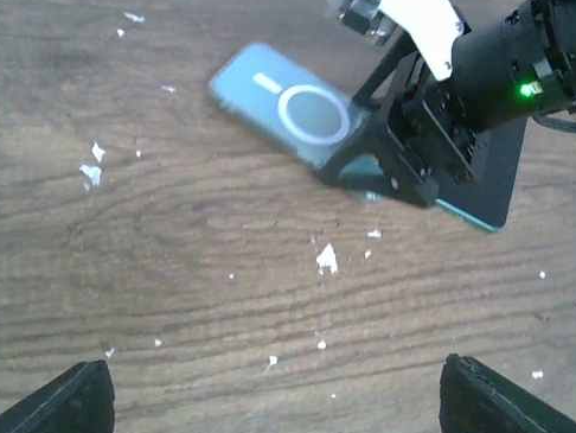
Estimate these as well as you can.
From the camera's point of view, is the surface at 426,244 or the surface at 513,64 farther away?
surface at 426,244

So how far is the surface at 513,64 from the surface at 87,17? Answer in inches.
11.6

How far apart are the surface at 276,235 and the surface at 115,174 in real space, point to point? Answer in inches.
4.4

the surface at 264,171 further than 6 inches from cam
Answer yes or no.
yes

